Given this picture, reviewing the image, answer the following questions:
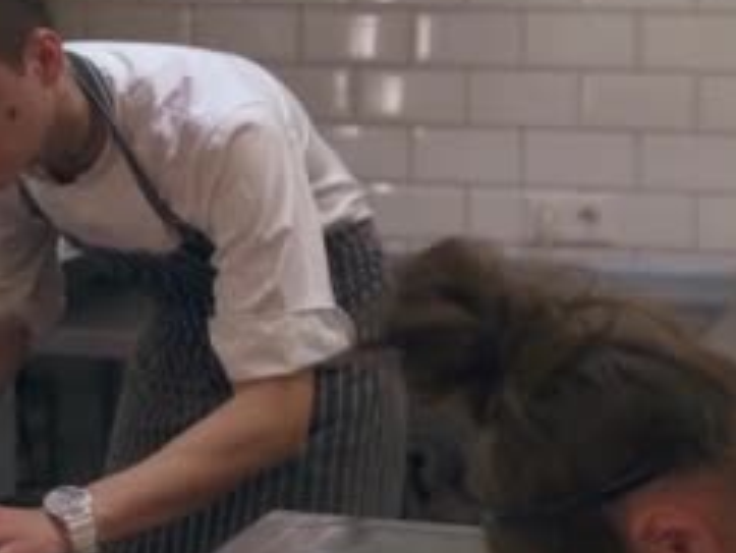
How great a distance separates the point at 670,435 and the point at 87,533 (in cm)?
118

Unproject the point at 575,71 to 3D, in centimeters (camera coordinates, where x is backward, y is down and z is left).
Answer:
(-444, -38, -39)

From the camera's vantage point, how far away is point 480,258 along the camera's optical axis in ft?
5.79

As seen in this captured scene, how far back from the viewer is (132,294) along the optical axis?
4.46 metres

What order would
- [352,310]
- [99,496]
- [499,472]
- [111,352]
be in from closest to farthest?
[499,472] → [99,496] → [352,310] → [111,352]

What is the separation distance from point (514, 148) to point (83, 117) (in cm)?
171

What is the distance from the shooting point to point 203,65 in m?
3.03

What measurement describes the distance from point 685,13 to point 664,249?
0.44 meters

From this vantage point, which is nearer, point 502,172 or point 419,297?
point 419,297

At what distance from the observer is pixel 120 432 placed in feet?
10.7

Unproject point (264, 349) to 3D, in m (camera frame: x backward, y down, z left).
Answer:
(-2.80, 0.09, 0.12)

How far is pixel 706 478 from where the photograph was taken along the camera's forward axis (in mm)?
1639

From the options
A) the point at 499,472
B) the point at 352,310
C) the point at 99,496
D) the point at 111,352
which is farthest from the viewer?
the point at 111,352

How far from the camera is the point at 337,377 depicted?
10.2 feet

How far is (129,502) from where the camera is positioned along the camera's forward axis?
8.86 feet

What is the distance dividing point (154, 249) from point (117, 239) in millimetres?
49

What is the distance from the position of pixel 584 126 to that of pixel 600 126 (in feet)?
0.10

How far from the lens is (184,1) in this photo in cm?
464

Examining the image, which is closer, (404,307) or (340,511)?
(404,307)

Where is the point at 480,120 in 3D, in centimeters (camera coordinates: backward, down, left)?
(-450, -29, -21)

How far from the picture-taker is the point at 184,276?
3.07 meters

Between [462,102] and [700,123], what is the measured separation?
1.48 feet

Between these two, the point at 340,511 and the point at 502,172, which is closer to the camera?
the point at 340,511
